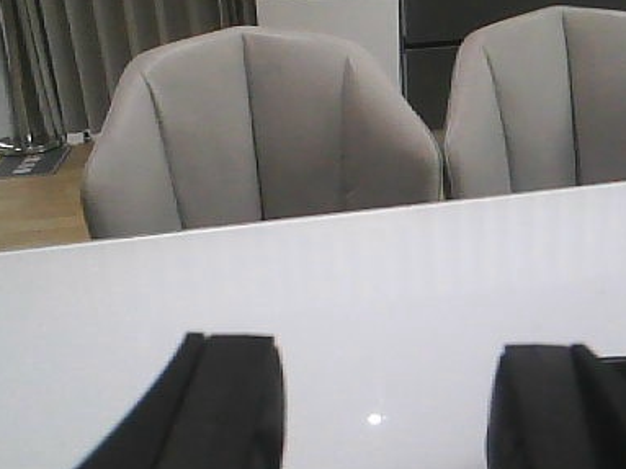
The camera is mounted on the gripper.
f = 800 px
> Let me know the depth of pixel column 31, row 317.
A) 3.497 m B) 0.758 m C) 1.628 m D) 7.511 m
B
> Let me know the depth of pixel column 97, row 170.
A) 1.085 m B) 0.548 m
A
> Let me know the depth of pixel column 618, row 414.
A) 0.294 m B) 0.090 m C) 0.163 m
B
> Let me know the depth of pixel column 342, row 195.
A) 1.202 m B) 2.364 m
A
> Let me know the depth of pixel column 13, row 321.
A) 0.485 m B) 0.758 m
B
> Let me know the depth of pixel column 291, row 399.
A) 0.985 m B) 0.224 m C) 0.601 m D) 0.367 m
C
